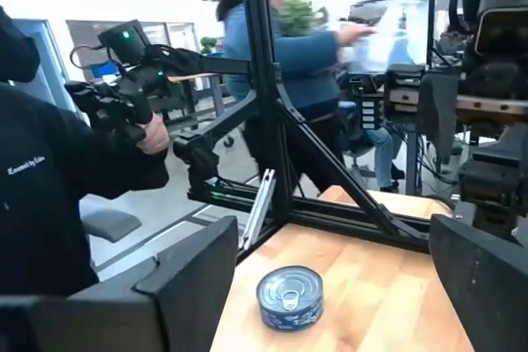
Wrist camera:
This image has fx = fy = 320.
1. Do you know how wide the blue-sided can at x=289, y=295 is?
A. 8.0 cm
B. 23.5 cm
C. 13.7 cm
A
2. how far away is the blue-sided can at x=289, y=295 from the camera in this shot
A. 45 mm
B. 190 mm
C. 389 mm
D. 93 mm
C
